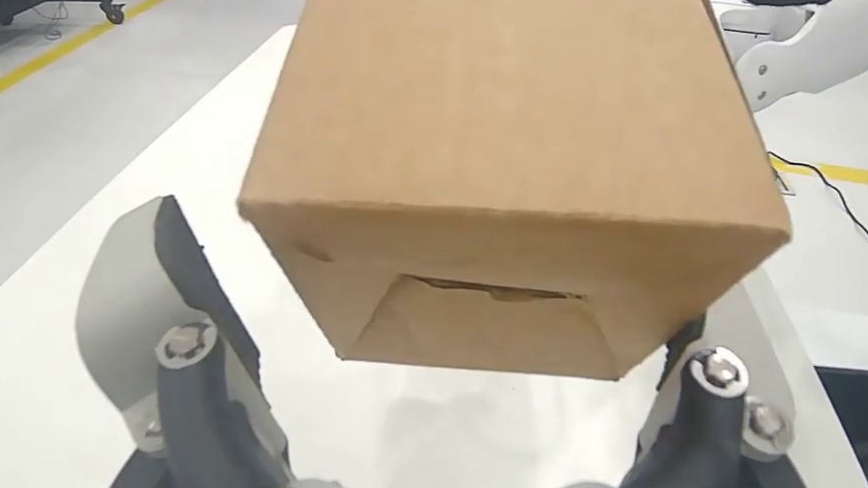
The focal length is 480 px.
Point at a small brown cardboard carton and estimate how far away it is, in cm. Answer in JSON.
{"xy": [510, 153], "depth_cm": 7.5}
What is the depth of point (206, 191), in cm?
42.0
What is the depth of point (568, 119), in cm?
7.8
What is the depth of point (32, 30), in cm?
209.5
